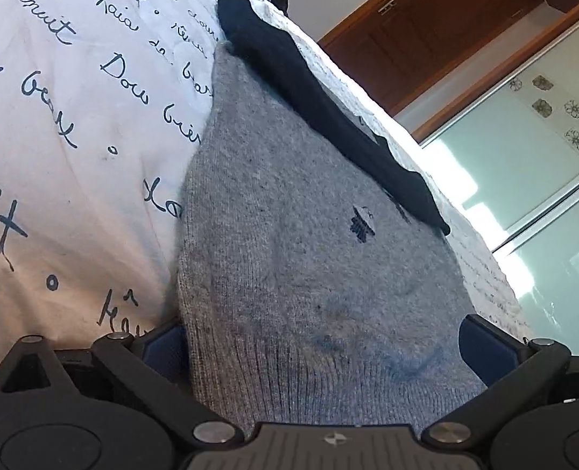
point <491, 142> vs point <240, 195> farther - Point <491, 142>
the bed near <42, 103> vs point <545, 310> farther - Point <545, 310>
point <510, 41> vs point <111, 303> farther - Point <510, 41>
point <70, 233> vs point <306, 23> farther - Point <306, 23>
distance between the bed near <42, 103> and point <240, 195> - 11 centimetres
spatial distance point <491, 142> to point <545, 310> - 83 centimetres
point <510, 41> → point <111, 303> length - 331 centimetres
